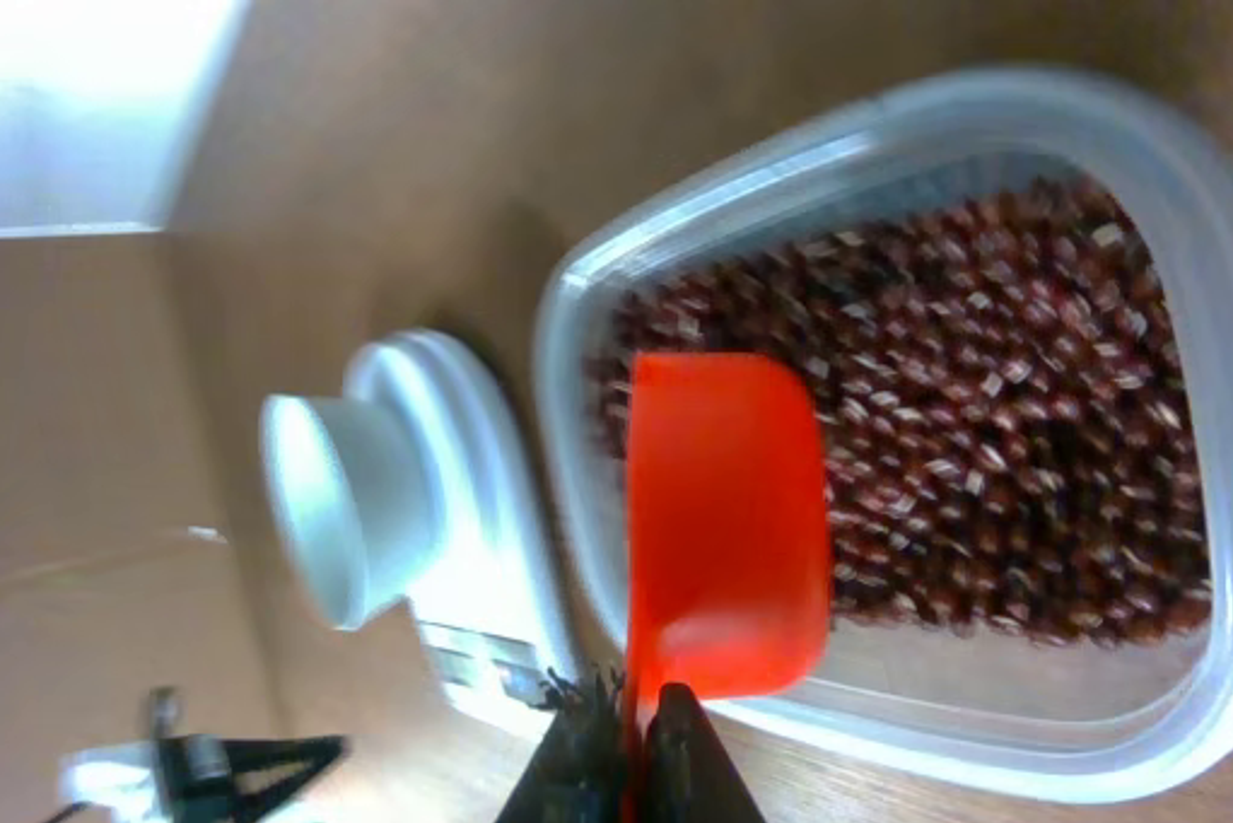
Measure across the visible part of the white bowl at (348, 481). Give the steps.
Real span ~ 10.4 cm
Edges: (331, 398), (378, 613)
Span in pixels = sqrt((378 - 331)**2 + (613 - 398)**2) = 220 px
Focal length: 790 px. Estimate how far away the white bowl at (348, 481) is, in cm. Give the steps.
Depth = focal length * real span / span in pixels = 790 * 10.4 / 220 = 37.3 cm
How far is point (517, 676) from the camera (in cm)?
40.2
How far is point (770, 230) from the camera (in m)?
0.174
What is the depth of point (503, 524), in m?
0.370
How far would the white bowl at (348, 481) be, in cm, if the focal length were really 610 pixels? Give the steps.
Depth = focal length * real span / span in pixels = 610 * 10.4 / 220 = 28.8 cm
